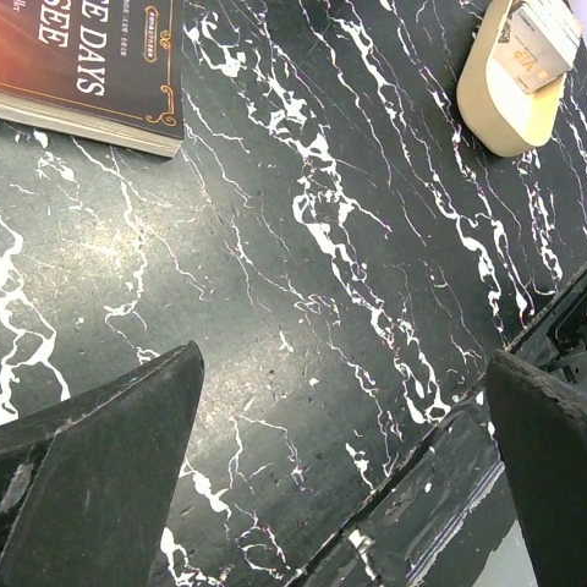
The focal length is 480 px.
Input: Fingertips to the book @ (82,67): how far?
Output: 23.2 cm
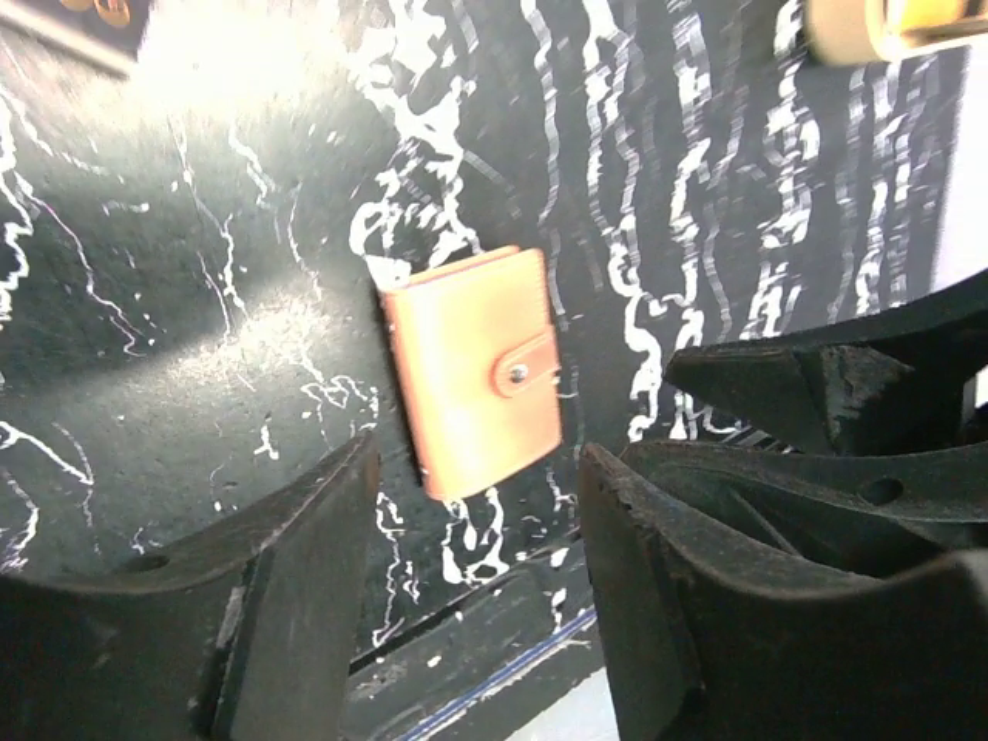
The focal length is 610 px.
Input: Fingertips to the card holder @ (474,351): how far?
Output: 12.1 cm
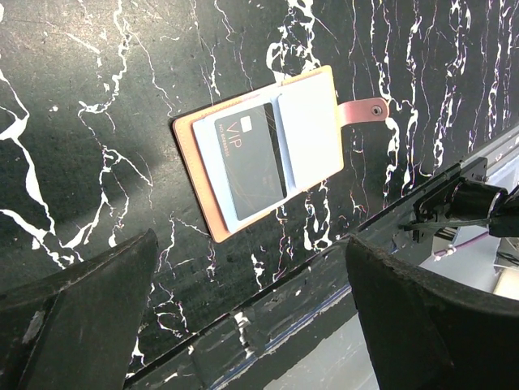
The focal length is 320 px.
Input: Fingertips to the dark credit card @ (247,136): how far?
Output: 11.9 cm
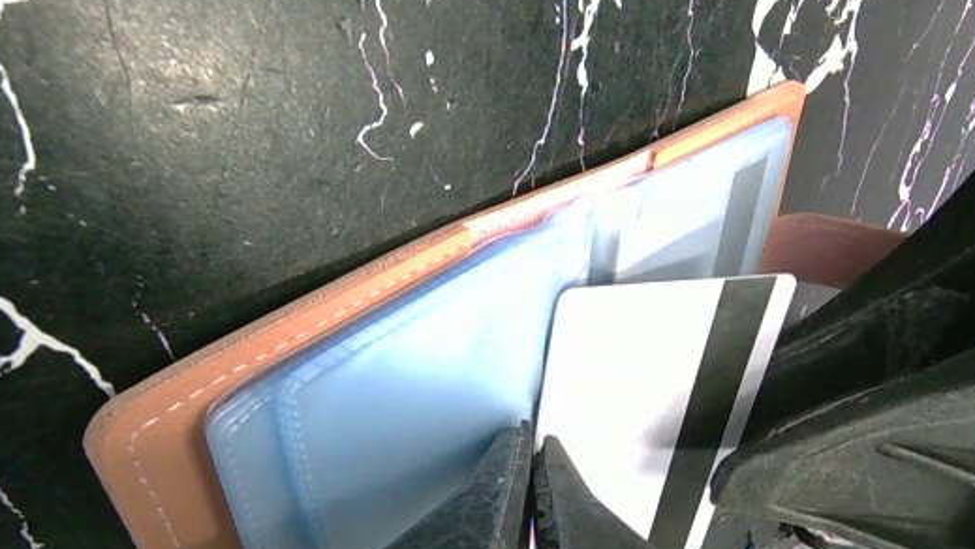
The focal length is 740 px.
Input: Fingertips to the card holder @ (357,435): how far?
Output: 4.9 cm
